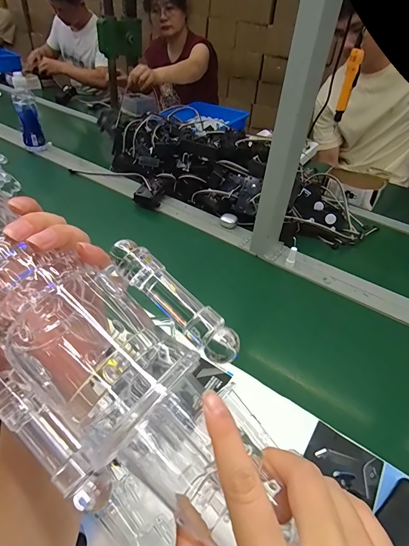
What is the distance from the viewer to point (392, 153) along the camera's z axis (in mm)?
1333

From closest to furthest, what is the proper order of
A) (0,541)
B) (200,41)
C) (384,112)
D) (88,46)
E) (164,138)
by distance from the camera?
(0,541), (164,138), (384,112), (200,41), (88,46)

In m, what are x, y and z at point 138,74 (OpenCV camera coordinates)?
(-0.215, -0.644, 1.056)

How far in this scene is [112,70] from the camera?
1.31 meters

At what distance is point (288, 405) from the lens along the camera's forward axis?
0.49 m

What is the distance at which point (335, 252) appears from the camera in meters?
0.88

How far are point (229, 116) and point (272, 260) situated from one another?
916 mm

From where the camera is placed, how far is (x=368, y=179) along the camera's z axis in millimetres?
1046

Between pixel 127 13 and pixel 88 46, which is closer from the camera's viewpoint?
pixel 127 13

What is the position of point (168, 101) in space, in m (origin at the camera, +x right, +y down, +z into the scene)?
(-0.177, -0.830, 1.573)

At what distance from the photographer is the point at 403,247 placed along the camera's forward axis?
0.90 metres

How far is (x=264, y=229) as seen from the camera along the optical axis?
2.416ft

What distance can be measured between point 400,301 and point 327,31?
52.9cm

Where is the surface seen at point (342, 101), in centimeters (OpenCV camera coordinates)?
(43.1, -53.3, 101.5)

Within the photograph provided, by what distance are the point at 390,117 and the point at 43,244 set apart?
4.791 feet

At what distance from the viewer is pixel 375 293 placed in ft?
2.35

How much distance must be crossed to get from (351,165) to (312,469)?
150.4cm

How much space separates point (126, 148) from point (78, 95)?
873 mm

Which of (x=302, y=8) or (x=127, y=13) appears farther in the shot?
(x=127, y=13)

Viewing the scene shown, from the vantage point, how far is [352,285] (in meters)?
0.73

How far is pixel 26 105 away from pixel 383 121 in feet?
4.25

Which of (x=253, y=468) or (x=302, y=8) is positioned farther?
(x=302, y=8)

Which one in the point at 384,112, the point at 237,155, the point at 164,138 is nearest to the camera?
the point at 237,155
